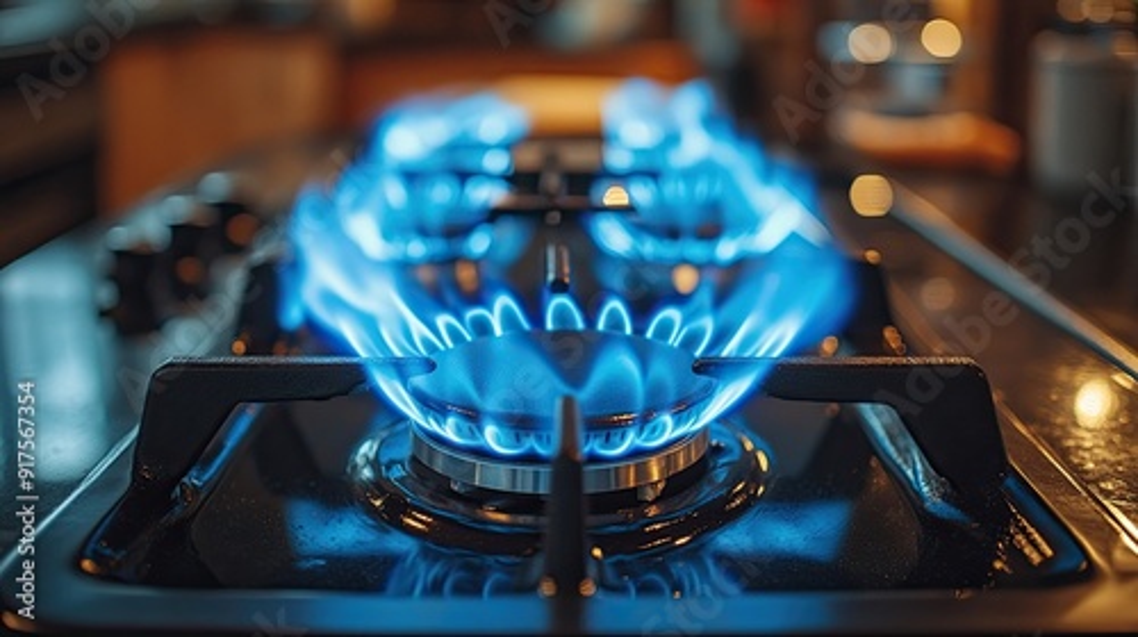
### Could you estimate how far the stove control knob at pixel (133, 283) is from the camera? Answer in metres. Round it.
Approximately 0.64 metres.

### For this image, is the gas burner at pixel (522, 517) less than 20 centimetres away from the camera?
nope

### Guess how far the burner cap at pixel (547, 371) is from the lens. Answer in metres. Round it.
Depth: 0.47 metres.

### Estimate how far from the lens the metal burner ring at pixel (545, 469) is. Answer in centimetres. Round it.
Roughly 44 centimetres.

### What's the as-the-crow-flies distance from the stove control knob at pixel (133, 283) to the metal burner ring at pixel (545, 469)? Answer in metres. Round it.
0.25 metres

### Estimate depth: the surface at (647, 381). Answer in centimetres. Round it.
The depth is 46 centimetres.

